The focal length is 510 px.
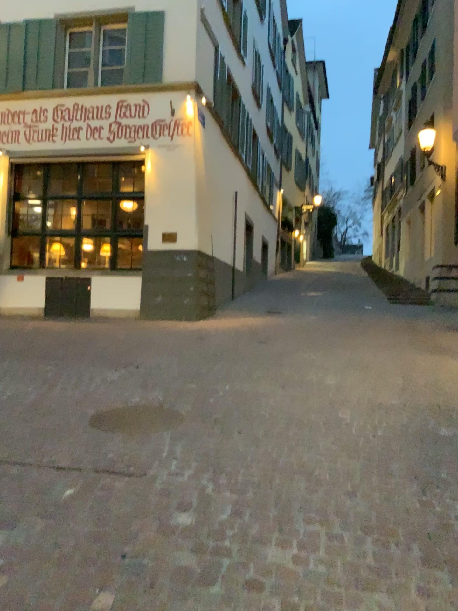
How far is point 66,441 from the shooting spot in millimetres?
3357

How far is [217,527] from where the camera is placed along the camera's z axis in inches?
92.7

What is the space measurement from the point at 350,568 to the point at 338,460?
112 centimetres

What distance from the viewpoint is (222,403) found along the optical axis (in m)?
4.32

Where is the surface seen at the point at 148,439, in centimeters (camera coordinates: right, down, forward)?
(-55, 96, 345)

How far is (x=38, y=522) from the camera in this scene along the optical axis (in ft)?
7.70

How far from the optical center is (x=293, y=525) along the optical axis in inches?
94.2

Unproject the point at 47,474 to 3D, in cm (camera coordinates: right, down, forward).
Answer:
(-101, 98, 283)

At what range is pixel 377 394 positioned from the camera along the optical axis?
16.3 ft

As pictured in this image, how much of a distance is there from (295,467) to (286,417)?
0.98 meters

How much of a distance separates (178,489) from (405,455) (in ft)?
5.09

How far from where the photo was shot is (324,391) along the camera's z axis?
4.89 meters

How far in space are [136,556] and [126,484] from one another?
2.15 feet

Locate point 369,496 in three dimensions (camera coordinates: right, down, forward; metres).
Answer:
(0.76, 1.06, 2.72)

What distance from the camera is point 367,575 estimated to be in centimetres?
206

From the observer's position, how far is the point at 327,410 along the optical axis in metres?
4.30
